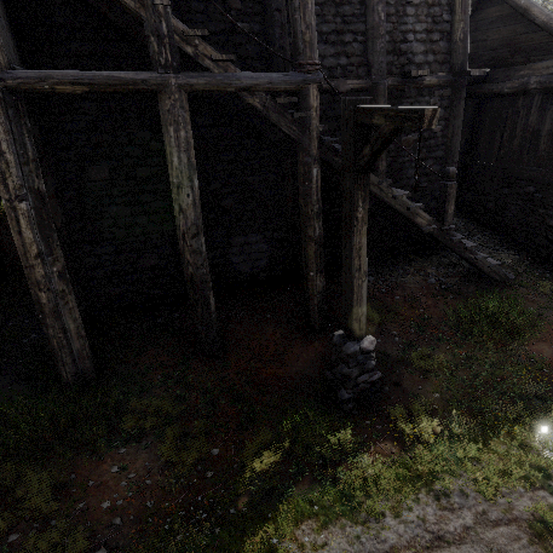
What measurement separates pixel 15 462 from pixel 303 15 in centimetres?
798

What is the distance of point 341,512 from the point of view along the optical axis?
475 centimetres

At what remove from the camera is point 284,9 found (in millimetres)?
8352

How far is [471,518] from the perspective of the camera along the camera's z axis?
4.43 m

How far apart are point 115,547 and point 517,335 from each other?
784cm

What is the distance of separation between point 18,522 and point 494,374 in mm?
7718

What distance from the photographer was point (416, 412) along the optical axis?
6221mm

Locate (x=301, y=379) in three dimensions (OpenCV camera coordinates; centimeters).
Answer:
(52, 198, 732)

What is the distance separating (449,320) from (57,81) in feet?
28.4

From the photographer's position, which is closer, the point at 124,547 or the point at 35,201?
the point at 124,547

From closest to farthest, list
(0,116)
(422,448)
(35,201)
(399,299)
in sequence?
1. (422,448)
2. (0,116)
3. (35,201)
4. (399,299)

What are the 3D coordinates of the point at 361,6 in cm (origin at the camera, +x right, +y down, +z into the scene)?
(195, -602, 877)

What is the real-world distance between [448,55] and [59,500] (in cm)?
1208

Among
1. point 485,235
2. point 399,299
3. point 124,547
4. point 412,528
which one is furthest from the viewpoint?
point 485,235

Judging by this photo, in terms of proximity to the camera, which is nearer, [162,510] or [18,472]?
[162,510]

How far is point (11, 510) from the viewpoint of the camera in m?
5.01

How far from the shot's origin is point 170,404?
669cm

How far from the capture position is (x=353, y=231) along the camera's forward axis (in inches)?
214

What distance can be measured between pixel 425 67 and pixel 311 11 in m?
4.59

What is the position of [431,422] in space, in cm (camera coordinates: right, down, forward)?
(257, 242, 604)

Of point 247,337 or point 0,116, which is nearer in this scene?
point 0,116

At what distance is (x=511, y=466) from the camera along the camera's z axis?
5.07 meters

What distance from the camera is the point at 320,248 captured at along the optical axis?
7.98 metres
